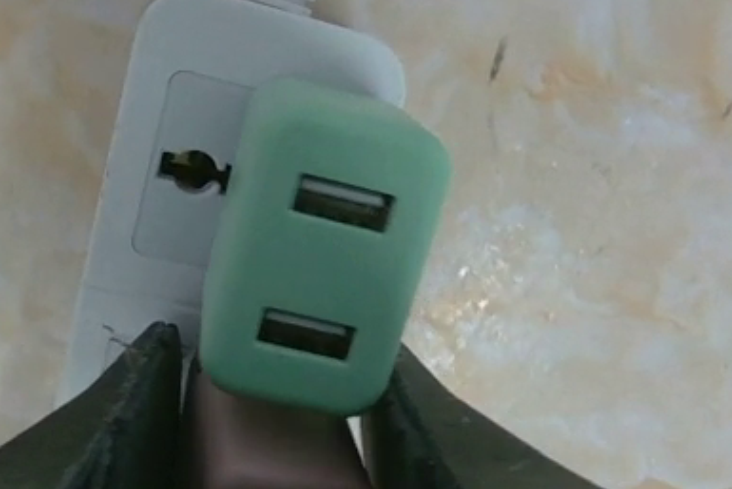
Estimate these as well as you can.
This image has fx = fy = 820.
For the green USB plug, the width is 2.7 cm.
The depth of the white power strip is 13.8 cm.
Measured along its longest side, the green USB plug is about 4.2 cm.
In the real scene, the white power strip near <219, 42> and the green USB plug near <343, 170> are separated by 4.5 cm, point to point.
